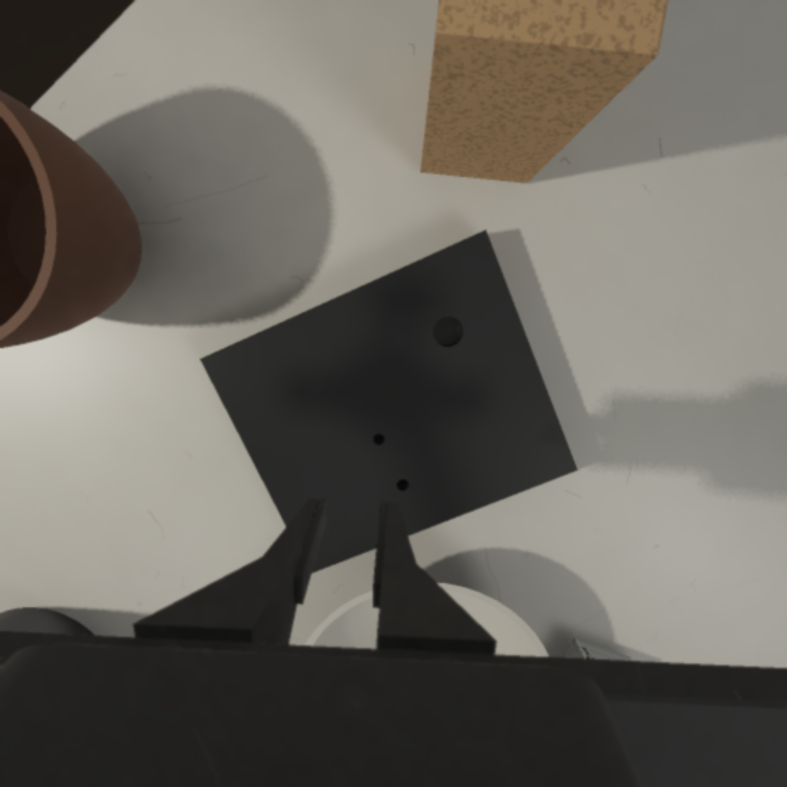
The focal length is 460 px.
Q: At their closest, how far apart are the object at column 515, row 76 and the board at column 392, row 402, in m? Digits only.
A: 0.019
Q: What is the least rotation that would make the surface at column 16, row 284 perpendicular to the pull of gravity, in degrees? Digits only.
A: 67
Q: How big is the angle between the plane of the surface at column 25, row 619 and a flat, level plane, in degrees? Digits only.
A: 82
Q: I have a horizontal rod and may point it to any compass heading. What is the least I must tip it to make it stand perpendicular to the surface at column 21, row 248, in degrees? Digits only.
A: 90
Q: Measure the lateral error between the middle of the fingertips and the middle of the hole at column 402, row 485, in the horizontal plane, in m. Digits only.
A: 0.022
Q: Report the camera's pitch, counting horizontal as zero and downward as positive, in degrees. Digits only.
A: 79
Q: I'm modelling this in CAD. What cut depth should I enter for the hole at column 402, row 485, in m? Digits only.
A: 0.008
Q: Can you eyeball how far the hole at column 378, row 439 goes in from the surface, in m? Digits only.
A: 0.007
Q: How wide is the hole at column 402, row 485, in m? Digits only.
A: 0.005
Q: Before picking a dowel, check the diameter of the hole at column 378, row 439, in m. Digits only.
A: 0.005
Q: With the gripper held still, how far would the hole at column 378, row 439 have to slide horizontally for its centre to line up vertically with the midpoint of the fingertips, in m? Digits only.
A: 0.003
